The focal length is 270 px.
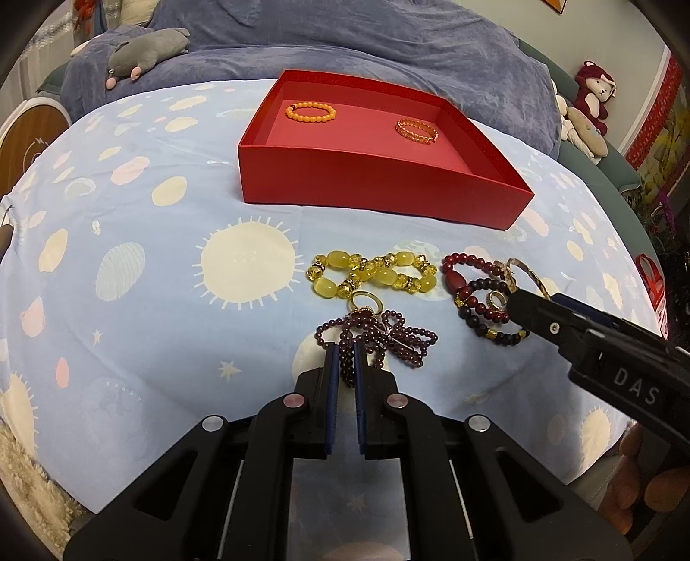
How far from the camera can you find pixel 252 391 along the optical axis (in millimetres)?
116

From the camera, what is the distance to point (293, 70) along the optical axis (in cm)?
27.1

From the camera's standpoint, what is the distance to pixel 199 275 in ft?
0.472

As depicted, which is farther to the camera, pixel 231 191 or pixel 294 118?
pixel 294 118

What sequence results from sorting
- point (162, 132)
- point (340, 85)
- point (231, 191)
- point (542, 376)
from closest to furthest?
point (542, 376), point (231, 191), point (162, 132), point (340, 85)

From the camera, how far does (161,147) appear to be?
0.690 ft

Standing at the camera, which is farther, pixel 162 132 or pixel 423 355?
pixel 162 132

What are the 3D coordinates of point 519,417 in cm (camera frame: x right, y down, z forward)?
(11.2, 8.8, 12.7)

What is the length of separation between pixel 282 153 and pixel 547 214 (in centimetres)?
33.9

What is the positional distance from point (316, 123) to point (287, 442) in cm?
31.2

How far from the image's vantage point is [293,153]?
151 mm

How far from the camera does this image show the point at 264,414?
7.0 centimetres

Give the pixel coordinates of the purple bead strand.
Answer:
(380,335)

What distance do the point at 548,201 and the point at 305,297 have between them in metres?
0.391

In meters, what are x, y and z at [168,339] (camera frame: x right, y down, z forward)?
(-0.097, 0.032, 0.119)

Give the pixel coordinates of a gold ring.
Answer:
[367,300]

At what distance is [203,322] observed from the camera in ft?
0.425

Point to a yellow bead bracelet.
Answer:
(373,274)

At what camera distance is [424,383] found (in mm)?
134

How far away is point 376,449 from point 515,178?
256mm
